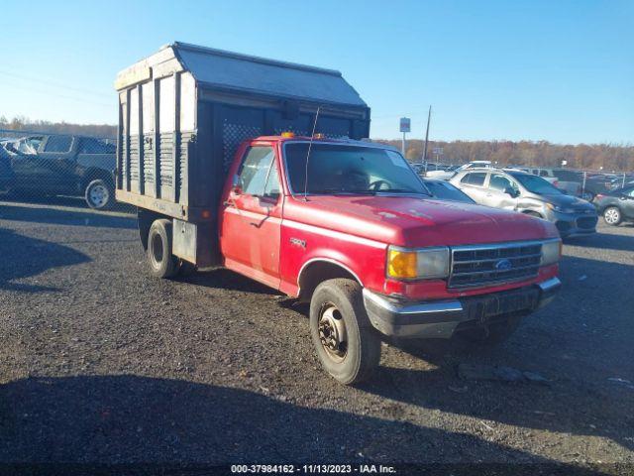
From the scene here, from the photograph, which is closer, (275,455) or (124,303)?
(275,455)

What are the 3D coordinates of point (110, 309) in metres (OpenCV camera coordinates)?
(-2.27, 0.79, 5.64)

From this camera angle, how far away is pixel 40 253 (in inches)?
327

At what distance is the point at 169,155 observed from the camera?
6.36 metres

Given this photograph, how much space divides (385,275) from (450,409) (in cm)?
112

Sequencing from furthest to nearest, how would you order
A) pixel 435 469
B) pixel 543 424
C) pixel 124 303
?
pixel 124 303 > pixel 543 424 > pixel 435 469

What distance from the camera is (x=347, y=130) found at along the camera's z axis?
6.99 metres

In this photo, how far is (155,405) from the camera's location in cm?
360

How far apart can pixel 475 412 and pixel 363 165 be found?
2.63 meters

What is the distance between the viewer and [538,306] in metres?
4.22

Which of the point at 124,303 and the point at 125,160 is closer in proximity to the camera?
the point at 124,303

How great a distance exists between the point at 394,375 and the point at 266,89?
3.63m

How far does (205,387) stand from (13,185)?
13109 millimetres

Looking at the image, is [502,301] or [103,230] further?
[103,230]

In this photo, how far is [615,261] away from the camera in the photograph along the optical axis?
32.1 feet

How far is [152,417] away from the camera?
3424mm

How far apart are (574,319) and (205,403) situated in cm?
445

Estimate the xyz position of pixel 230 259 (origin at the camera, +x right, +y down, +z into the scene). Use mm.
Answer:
(-954, 234, 5641)

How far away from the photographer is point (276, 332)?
5.19 meters

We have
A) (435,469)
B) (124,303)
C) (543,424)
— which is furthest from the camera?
(124,303)

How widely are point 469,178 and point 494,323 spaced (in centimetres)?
945

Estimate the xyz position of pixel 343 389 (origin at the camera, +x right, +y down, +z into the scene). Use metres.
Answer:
(0.20, 1.18, 4.00)

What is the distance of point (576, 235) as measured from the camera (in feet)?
38.1
